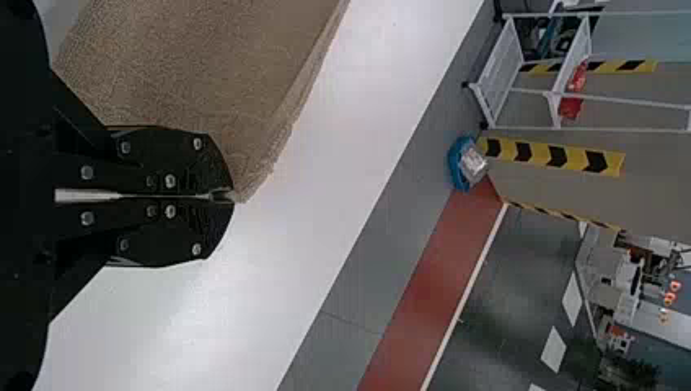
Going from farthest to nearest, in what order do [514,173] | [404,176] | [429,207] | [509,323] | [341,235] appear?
[509,323], [514,173], [429,207], [404,176], [341,235]

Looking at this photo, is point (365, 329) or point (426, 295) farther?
point (426, 295)

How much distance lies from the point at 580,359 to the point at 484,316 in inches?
305.36

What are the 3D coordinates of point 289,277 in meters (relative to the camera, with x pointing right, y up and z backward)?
(-0.065, -0.089, -0.375)

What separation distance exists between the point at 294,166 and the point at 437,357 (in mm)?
2738

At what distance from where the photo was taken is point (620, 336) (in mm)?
11019

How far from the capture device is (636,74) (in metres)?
1.95

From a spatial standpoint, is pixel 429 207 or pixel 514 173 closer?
pixel 429 207

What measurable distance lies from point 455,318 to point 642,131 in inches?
69.25

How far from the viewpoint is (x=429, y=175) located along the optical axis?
201.6cm

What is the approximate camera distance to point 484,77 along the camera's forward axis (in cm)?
205.7

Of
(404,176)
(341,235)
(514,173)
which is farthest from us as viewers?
(514,173)

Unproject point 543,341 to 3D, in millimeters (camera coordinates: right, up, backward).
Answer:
(2916, -2234, -5314)

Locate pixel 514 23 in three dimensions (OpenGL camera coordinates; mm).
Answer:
(1013, 1058, -2178)

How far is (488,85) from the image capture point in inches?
83.18

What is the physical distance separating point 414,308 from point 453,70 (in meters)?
1.45

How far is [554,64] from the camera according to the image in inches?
88.98

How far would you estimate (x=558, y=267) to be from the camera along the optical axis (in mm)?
4891

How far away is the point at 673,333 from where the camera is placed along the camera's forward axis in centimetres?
977.2

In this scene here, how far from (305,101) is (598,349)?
1421.2cm

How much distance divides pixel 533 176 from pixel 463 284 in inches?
37.94

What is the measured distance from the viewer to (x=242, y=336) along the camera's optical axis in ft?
1.14

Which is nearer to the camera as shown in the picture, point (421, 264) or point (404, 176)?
point (404, 176)
